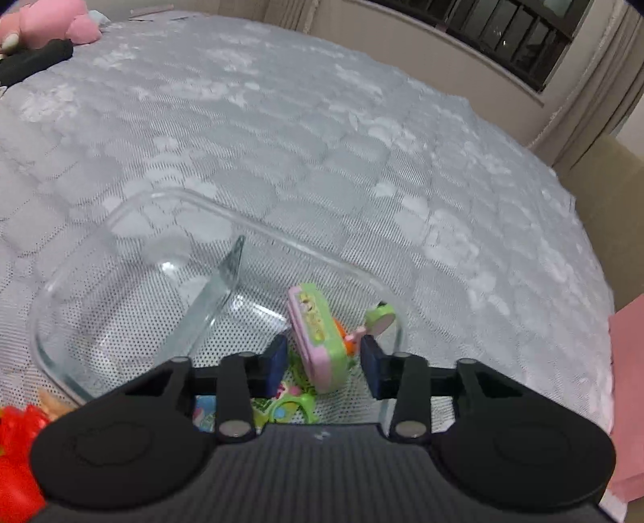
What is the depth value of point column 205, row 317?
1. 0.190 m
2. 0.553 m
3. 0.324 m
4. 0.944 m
1

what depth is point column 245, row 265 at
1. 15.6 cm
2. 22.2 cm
2

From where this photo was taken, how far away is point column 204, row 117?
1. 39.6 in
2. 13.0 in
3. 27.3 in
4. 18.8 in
2

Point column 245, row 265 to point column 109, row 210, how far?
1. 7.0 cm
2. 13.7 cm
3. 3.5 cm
2

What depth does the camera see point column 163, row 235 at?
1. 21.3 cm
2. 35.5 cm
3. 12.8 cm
1

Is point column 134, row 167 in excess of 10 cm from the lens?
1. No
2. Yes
2

